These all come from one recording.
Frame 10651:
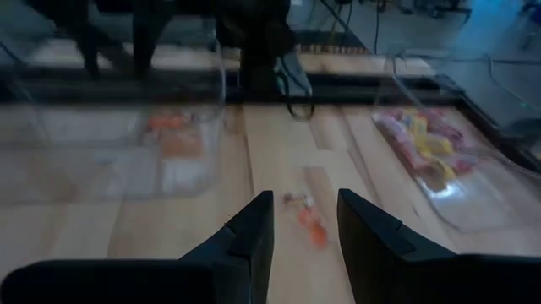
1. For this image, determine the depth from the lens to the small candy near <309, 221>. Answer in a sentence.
The range from the camera to the small candy near <309, 221> is 28.9 centimeters.
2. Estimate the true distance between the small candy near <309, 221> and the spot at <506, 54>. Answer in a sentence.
distance from the small candy near <309, 221> to the spot at <506, 54> is roughly 392.6 centimeters
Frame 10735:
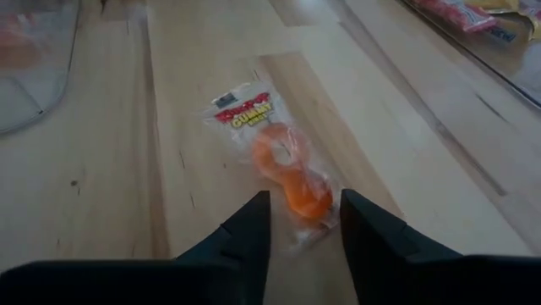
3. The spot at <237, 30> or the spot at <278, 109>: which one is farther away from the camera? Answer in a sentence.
Of the spot at <237, 30> and the spot at <278, 109>, the more distant from the viewpoint is the spot at <237, 30>.
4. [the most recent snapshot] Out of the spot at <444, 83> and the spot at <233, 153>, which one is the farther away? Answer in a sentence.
Of the two, the spot at <444, 83> and the spot at <233, 153>, the farther is the spot at <444, 83>.
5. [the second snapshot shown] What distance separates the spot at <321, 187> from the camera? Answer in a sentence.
The spot at <321, 187> lies at roughly 11.9 centimeters from the camera.
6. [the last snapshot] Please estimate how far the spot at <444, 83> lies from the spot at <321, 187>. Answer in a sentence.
The real-world distance between the spot at <444, 83> and the spot at <321, 187> is approximately 11.6 centimeters.
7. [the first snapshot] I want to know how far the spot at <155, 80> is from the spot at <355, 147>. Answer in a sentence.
The estimated distance from the spot at <355, 147> to the spot at <155, 80> is 29.9 centimeters.
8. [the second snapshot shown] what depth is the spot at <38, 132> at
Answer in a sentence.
The depth of the spot at <38, 132> is 12.7 centimeters.
